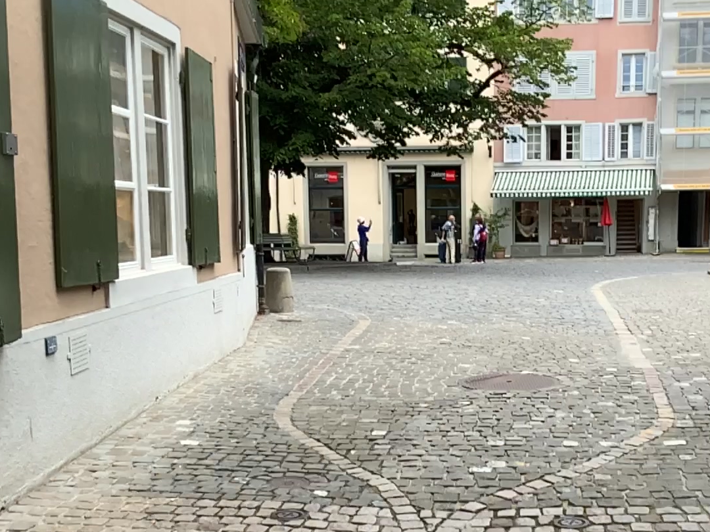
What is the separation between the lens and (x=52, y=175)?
5087mm

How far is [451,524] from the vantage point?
4389mm

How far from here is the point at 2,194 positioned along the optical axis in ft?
14.1

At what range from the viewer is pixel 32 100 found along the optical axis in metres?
4.84

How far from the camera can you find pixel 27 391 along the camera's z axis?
4610mm

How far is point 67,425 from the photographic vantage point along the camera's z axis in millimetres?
4962

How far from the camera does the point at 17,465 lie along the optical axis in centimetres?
447

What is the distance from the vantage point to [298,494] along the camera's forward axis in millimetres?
4805
